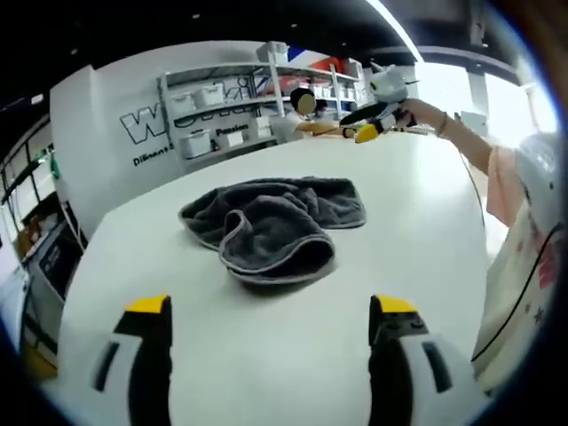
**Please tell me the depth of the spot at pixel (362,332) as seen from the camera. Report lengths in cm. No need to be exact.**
15 cm

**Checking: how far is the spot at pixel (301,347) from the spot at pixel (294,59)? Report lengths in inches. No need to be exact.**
169 in

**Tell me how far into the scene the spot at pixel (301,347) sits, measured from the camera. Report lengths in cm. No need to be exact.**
15 cm

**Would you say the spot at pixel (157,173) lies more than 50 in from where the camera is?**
yes

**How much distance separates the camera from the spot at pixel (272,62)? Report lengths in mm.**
2038 mm

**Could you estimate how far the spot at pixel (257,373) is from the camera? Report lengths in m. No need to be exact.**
0.13 m

